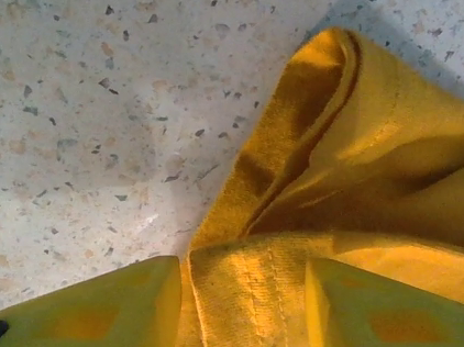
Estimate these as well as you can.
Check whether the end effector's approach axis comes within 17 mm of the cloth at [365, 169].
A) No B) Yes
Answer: A
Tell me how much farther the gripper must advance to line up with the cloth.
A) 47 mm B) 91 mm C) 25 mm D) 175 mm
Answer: C
